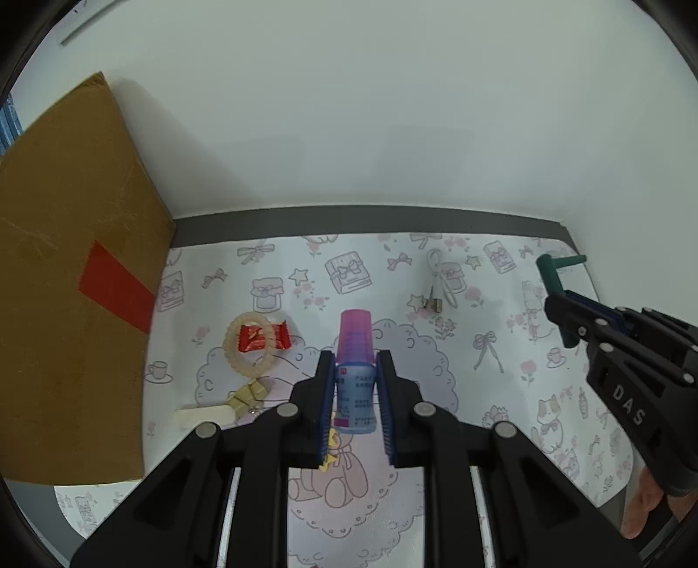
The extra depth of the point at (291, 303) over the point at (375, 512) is eight centimetres.
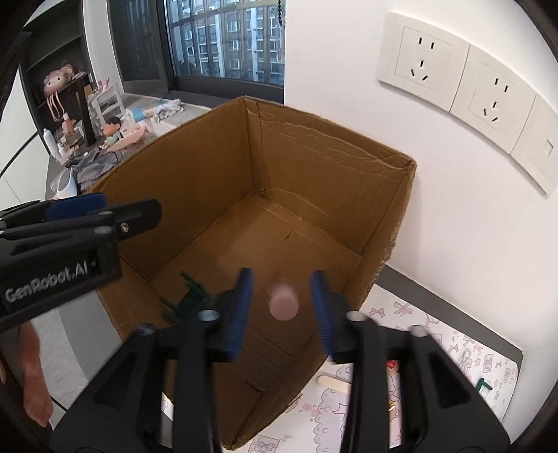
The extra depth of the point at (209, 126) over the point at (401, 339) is twenty-two centimetres.
